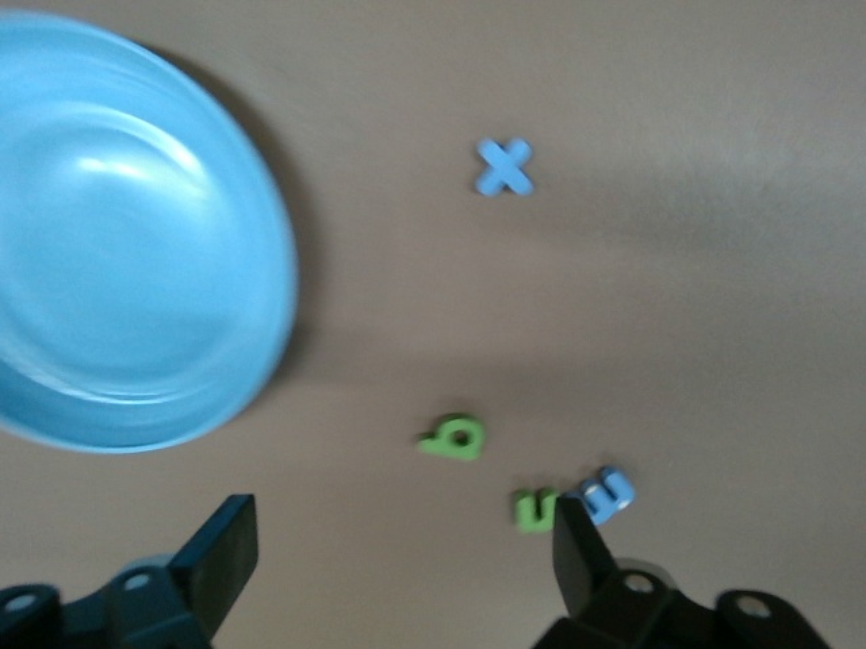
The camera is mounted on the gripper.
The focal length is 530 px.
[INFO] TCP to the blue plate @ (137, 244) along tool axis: 9.8 cm.
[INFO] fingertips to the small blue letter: 17.4 cm.
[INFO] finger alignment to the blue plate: 13.6 cm to the left and 9.6 cm up.
